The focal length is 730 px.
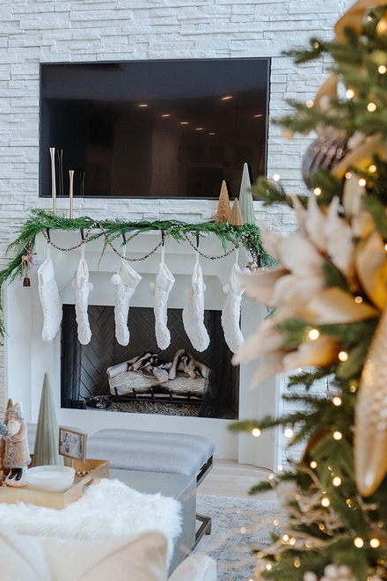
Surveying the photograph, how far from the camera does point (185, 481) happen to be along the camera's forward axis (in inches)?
97.1

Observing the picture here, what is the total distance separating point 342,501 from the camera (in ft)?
2.41

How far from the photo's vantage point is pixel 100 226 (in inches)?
156

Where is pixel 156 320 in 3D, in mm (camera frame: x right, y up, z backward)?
(-203, -166, -3956)

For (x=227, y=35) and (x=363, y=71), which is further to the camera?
(x=227, y=35)

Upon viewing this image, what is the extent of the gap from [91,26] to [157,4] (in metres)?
0.40

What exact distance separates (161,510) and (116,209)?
8.11ft

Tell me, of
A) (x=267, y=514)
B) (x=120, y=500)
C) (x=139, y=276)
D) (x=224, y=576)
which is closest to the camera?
(x=120, y=500)

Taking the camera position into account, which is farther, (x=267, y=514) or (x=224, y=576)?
(x=267, y=514)

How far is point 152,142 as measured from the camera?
164 inches

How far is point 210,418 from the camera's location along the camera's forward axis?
4.12m

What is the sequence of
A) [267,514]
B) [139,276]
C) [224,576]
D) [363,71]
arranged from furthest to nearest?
[139,276], [267,514], [224,576], [363,71]

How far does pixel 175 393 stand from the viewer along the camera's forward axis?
4202 millimetres

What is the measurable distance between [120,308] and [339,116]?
3242 millimetres

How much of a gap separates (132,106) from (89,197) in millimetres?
563

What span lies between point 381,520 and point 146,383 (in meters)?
3.56

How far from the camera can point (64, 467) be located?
7.36ft

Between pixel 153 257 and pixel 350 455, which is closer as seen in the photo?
pixel 350 455

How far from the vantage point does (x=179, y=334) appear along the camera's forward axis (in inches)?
170

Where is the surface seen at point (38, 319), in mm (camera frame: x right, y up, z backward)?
(-906, -174, -4261)

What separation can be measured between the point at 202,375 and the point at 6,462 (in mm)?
2007

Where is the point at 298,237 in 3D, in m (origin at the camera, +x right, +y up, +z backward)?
(0.10, 0.05, -0.72)

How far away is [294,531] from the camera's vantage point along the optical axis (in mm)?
817
